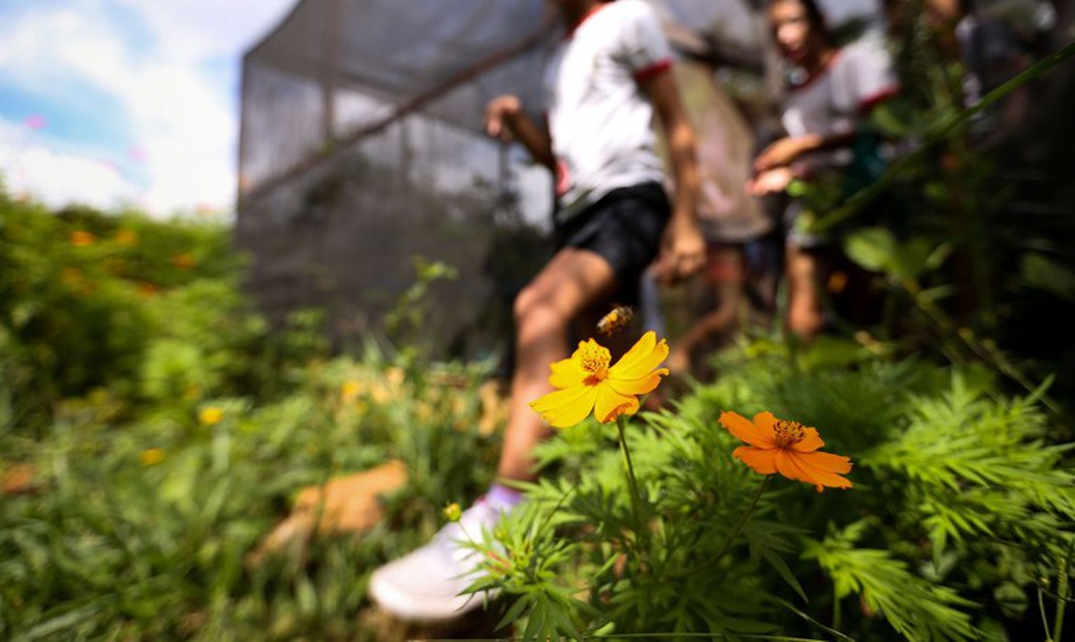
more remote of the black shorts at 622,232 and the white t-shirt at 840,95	white t-shirt
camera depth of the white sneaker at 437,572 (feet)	2.7
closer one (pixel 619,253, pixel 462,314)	pixel 619,253
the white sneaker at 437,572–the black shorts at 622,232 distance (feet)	1.9
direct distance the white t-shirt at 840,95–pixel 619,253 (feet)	3.2
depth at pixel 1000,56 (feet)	4.4
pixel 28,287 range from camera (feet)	6.2
